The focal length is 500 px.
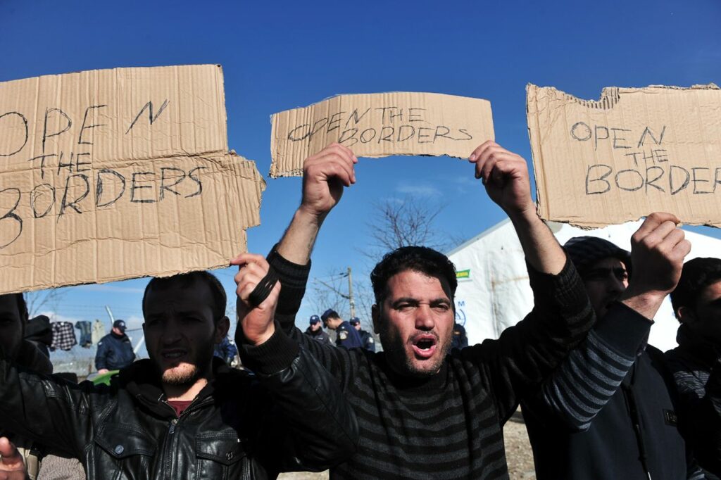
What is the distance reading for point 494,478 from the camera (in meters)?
1.76

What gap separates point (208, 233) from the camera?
1.71 m

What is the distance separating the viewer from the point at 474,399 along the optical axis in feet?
6.13

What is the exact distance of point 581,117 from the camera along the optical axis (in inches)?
79.8

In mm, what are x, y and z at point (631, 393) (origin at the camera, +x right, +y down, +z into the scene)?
(1050, 597, 1952)

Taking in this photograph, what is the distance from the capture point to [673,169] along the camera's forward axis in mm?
2008

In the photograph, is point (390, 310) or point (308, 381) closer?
point (308, 381)

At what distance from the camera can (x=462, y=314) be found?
1416cm

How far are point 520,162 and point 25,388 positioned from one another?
1919mm

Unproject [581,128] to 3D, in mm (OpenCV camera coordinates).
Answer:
(881, -446, 2010)

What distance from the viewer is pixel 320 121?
211 centimetres

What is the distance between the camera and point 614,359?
68.3 inches

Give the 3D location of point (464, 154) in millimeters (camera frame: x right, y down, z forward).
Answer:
(413, -340, 2002)

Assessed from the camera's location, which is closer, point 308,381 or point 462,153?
point 308,381

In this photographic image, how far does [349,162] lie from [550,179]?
2.52 feet

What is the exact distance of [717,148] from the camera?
207 cm

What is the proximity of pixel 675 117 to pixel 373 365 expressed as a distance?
1607mm

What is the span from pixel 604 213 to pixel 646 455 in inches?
35.4

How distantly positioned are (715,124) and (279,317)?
6.37ft

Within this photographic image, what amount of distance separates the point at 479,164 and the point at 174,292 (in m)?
1.30
